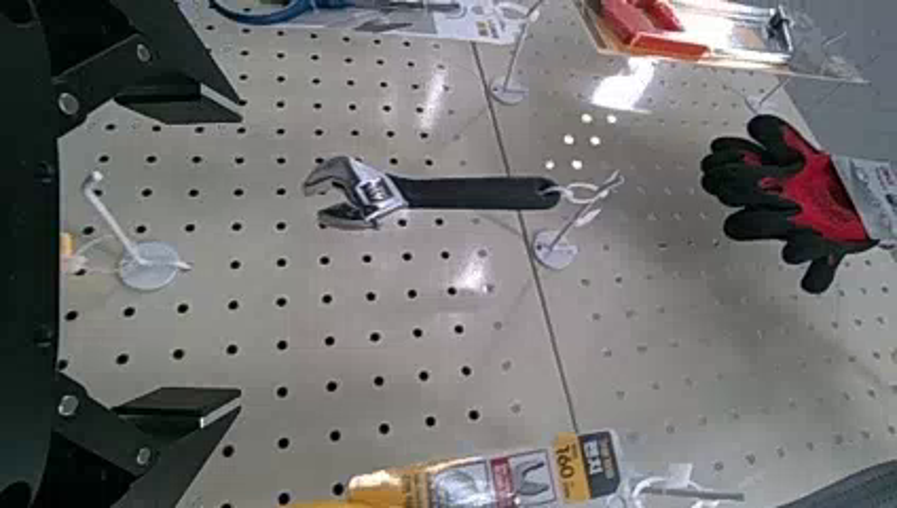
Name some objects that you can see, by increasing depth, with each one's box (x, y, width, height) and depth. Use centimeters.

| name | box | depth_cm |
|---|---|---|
| yellow packaged tool | [294, 430, 328, 78] | 21.2 |
| white pegboard hook | [83, 171, 110, 119] | 28.5 |
| red black work glove | [702, 114, 174, 180] | 32.8 |
| white pegboard hook | [533, 171, 91, 98] | 36.2 |
| red tool in package | [588, 0, 205, 64] | 38.6 |
| white pegboard hook | [491, 0, 55, 106] | 44.0 |

